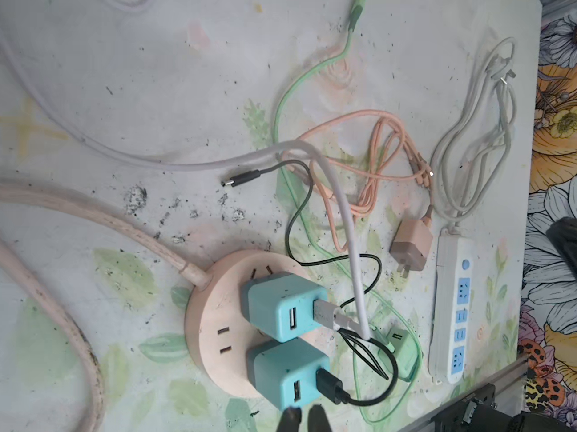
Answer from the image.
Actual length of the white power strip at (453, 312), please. The length of the white power strip at (453, 312) is about 18.4 cm.
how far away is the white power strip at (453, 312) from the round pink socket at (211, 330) Straight-line distance, the round pink socket at (211, 330) to the white power strip at (453, 312): 33.3 cm.
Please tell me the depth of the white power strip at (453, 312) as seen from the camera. The white power strip at (453, 312) is at a depth of 40.0 cm.
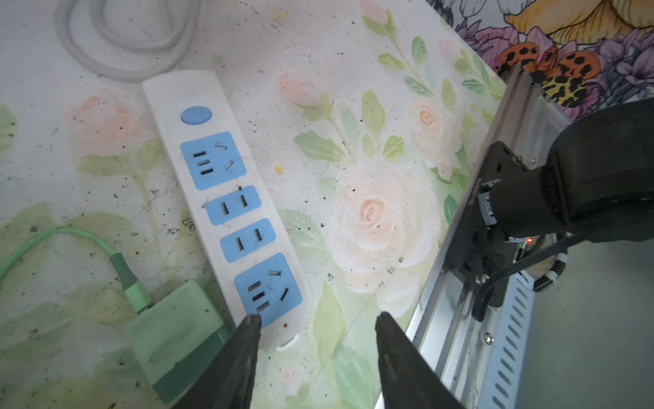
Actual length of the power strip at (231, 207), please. The length of the power strip at (231, 207) is about 19.1 cm.
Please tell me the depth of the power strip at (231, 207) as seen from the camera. The power strip at (231, 207) is at a depth of 15.4 cm.
